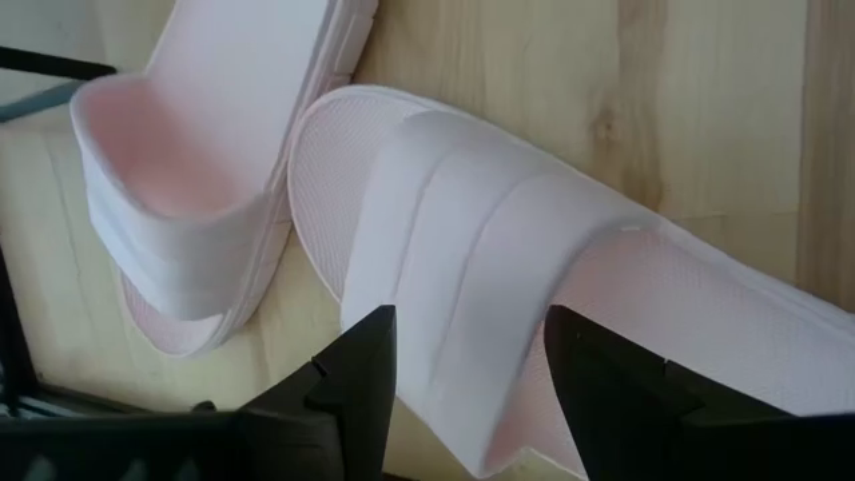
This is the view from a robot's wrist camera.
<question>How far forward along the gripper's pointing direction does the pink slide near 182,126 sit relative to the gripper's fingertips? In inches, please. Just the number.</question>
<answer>3.8</answer>
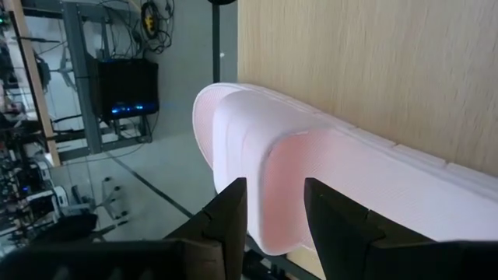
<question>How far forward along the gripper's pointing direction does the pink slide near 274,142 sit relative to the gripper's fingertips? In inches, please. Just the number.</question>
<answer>1.4</answer>
